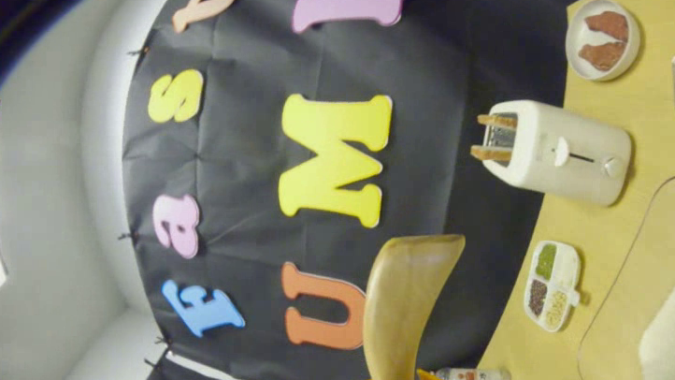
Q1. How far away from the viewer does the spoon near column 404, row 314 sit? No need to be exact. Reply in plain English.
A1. About 0.09 metres.

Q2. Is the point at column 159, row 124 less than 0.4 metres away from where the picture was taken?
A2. no

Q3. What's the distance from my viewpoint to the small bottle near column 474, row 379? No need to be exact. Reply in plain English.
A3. The camera is 0.43 metres from the small bottle near column 474, row 379.

